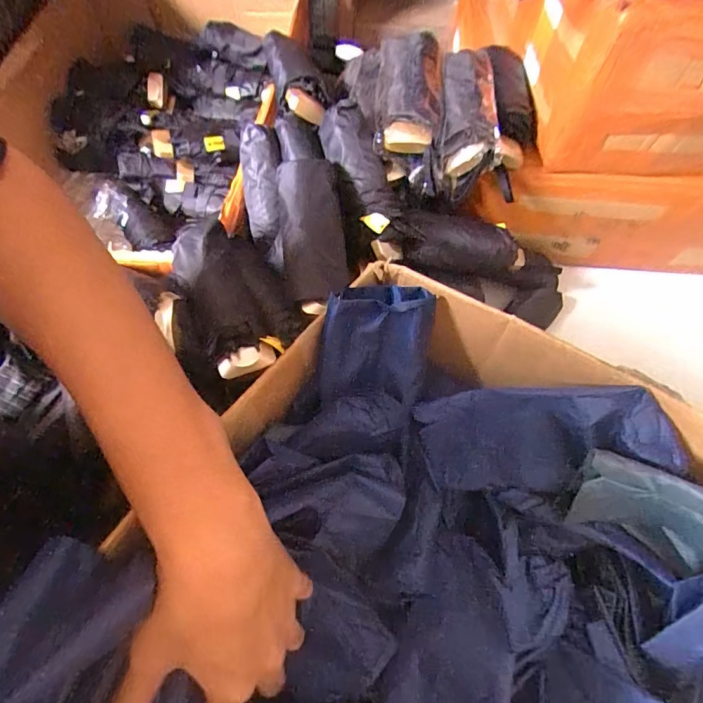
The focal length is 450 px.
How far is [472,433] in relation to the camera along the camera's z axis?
0.307m

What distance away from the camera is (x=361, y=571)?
12.61 inches

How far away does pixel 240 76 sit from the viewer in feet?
2.383

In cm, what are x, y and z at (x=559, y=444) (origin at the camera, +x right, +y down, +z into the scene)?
(13.3, 6.0, 29.0)

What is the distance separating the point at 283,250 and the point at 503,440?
0.924 ft

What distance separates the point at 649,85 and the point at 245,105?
1.858 ft

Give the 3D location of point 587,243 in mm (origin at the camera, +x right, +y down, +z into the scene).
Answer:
(330, -151, 635)

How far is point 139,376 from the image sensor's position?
0.222 m

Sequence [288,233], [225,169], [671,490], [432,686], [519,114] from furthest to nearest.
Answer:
1. [225,169]
2. [519,114]
3. [288,233]
4. [432,686]
5. [671,490]

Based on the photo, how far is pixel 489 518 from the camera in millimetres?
314

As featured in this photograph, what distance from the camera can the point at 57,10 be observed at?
652mm

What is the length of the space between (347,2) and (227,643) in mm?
927

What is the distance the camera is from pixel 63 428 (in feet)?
1.506

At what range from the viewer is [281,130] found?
0.485 meters

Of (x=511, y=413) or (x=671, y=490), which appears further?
(x=511, y=413)

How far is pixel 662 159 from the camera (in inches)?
19.72

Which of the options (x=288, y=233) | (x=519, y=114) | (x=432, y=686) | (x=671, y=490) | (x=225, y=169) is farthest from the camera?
(x=225, y=169)

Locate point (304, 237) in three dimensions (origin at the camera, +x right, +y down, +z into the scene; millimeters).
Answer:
(-46, -110, 431)

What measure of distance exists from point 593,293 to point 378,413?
0.529 m

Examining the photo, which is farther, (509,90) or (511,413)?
(509,90)

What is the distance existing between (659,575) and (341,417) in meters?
0.227

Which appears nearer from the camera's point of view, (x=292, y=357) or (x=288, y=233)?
(x=292, y=357)

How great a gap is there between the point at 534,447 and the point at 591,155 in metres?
0.377
